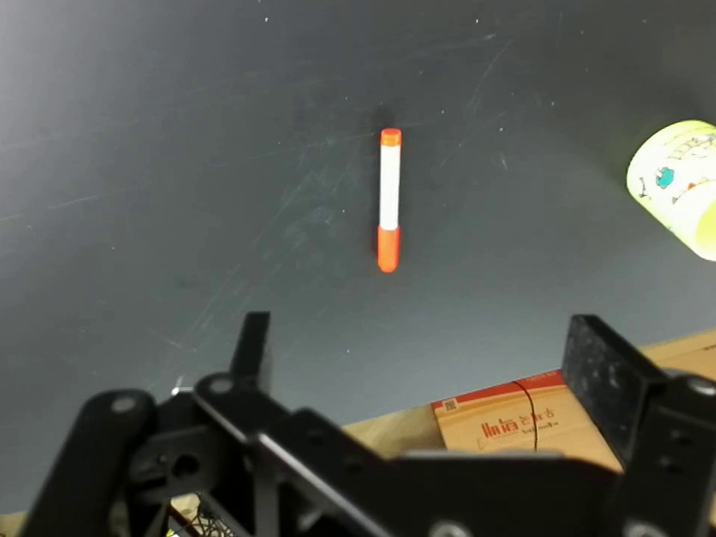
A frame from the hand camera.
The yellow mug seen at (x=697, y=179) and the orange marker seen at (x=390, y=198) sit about 0.241 m from each other.
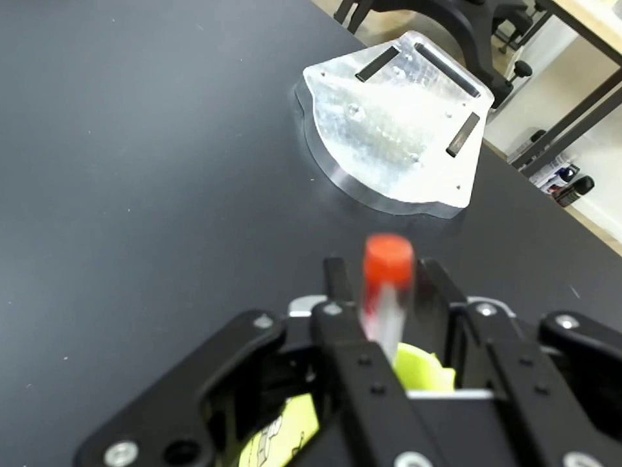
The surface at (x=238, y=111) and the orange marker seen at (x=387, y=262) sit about 0.270 m from each other.
